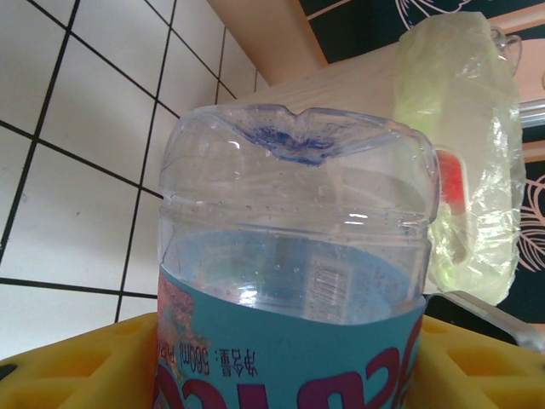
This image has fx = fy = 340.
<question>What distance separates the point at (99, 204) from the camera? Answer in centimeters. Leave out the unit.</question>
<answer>28.3</answer>
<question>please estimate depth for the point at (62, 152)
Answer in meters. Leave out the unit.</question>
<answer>0.259</answer>
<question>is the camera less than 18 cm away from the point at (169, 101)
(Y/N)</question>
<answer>N</answer>
